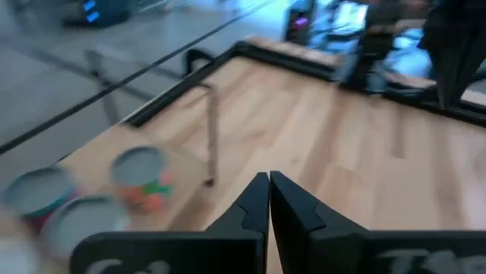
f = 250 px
Q: Would you say the can @ [140, 172] is wider than 7cm? (Y/N)
A: N
Q: How far is the can @ [140, 172] from me, looking through this camera, in cm?
A: about 28.6cm
